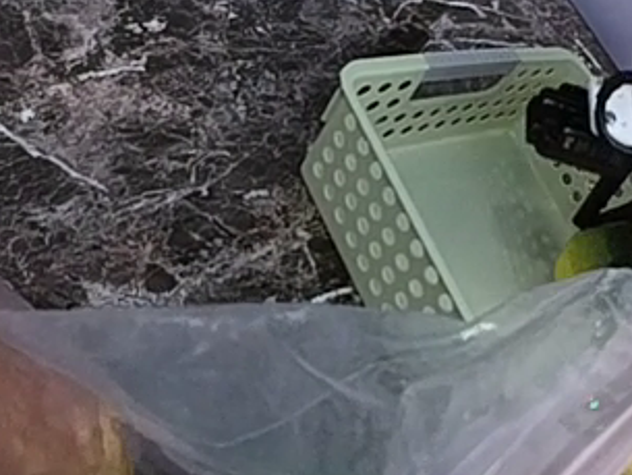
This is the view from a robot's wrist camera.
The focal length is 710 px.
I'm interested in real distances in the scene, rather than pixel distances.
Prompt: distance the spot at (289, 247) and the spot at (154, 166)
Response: approximately 8.6 centimetres

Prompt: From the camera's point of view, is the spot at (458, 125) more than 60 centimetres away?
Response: no

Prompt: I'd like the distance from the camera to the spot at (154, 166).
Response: approximately 38.2 centimetres

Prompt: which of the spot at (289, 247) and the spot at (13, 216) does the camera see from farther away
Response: the spot at (289, 247)

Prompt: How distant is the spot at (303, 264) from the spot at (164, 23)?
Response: approximately 17.8 centimetres

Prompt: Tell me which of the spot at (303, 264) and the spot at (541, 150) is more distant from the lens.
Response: the spot at (303, 264)

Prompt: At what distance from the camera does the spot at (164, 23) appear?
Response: approximately 43.2 centimetres

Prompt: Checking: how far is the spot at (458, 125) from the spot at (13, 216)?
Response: approximately 29.0 centimetres

